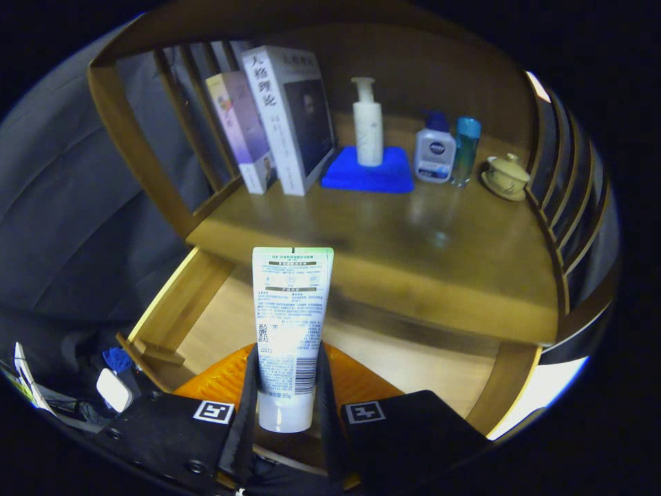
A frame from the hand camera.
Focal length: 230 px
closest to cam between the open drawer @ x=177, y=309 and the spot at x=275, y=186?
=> Comparing the open drawer @ x=177, y=309 and the spot at x=275, y=186, the smaller distance from the camera belongs to the open drawer @ x=177, y=309.
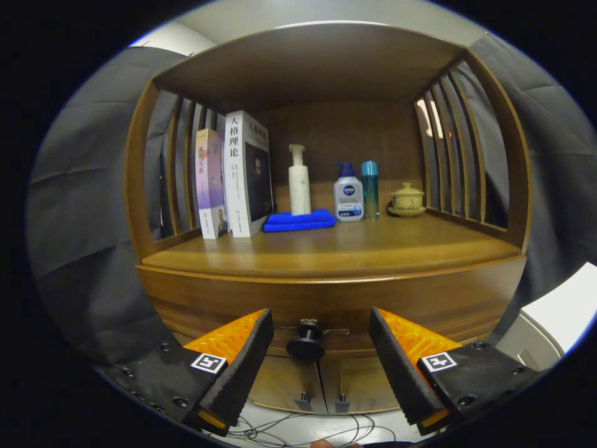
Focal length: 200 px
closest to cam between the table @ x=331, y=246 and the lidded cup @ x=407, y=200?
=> Comparing the table @ x=331, y=246 and the lidded cup @ x=407, y=200, the smaller distance from the camera belongs to the table.
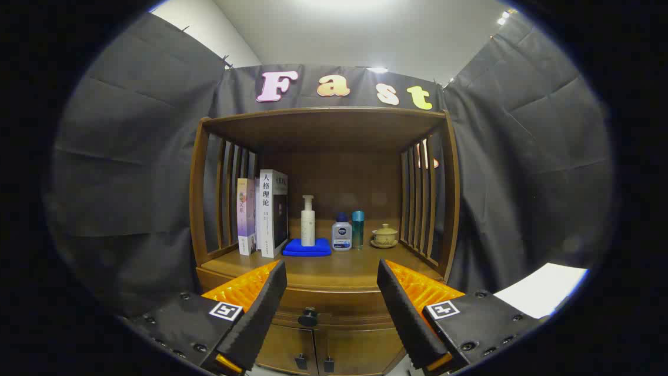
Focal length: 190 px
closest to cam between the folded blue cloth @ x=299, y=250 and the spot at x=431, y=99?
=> Comparing the folded blue cloth @ x=299, y=250 and the spot at x=431, y=99, the smaller distance from the camera belongs to the folded blue cloth @ x=299, y=250.
